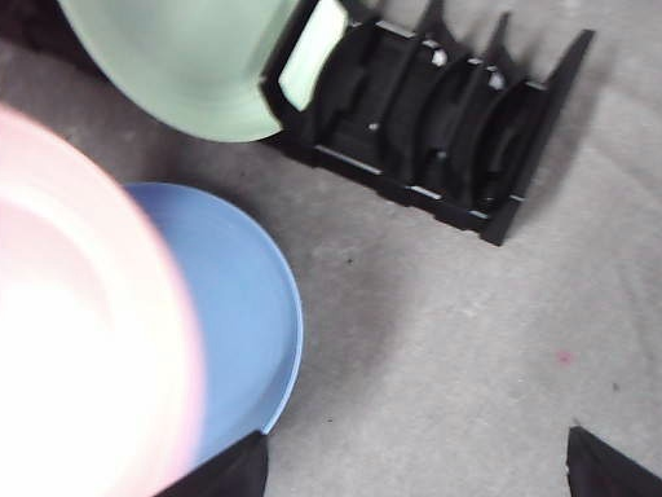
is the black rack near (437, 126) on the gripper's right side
Yes.
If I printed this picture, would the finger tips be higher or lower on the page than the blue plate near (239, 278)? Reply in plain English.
In the picture, the finger tips appear lower than the blue plate near (239, 278).
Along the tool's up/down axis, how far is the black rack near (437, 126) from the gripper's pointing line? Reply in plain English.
Approximately 4.4 cm up.
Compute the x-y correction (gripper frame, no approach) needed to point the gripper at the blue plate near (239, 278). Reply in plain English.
Move 11.6 cm to the left and 4.9 cm down.
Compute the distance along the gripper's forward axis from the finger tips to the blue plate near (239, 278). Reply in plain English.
Still 26.2 cm.
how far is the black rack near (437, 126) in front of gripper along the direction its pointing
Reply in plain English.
That'd be 31.2 cm.
